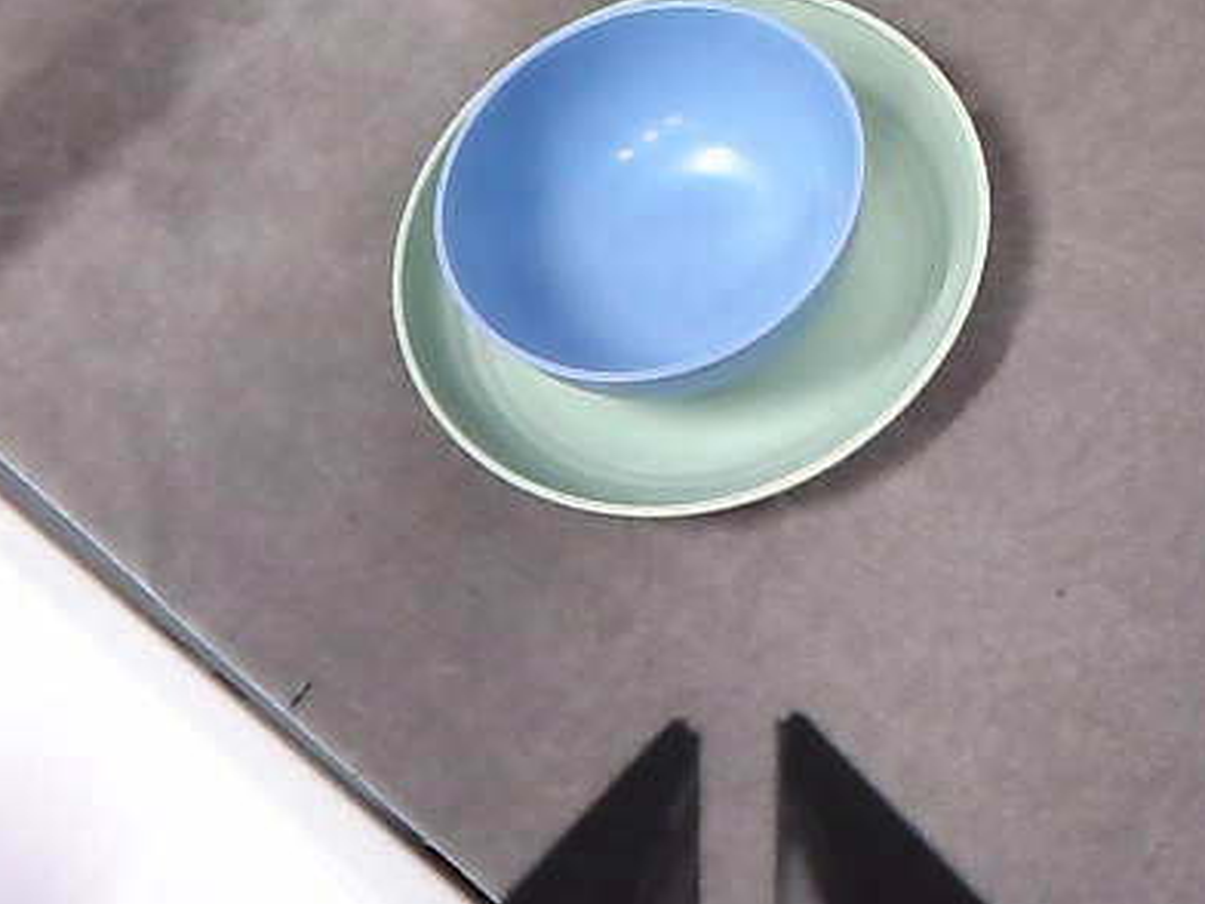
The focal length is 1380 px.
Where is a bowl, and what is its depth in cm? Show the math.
Location: (650, 189)
Endpoints: (569, 377), (733, 6)
Span in pixels = √((733 − 569)² + (377 − 6)²) = 406 px
True span ≈ 12.8 cm
Distance from the camera = focal length × true span ÷ span in pixels = 1380 × 12.8 ÷ 406 = 43.5 cm
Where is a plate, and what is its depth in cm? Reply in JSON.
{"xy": [892, 299], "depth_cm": 44.6}
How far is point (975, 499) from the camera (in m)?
0.420
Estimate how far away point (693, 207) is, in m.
0.466
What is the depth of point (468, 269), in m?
0.429
